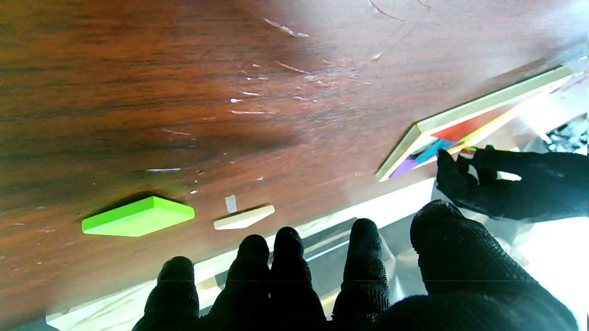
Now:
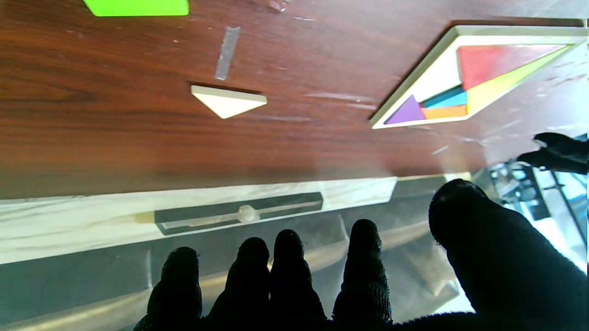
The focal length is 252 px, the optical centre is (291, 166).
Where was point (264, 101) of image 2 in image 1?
[272, 210]
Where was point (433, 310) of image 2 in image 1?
hidden
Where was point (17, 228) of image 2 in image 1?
[121, 315]
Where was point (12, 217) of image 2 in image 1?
[116, 307]
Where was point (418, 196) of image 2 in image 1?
hidden
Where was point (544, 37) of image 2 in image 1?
[512, 99]
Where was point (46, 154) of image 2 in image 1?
[128, 273]
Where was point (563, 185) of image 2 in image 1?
out of view
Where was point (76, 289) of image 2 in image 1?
out of view
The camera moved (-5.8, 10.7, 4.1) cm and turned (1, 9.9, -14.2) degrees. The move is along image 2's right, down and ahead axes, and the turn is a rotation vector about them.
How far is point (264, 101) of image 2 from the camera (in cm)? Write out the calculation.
In image 1: (272, 210)
Lens distortion: small
Corrected for the turn = (272, 210) rotated by (-1, -9.9, 14.2) degrees = (216, 204)
Parallax in y = 204 - 101 = 103 px
Pixels from centre = 204 - 166 = 38 px
Depth = (focal length × move down - pixels from centre × move ahead) / parallax = (252 × 10.7 - 38 × 4.1) / 103 = (2696.4 - 155.8) / 103 = 2540.6 / 103 = 24.7 cm
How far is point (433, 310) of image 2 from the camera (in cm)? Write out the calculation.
In image 1: hidden, so can't triangulate
Estimated depth ≈ 68.2 cm
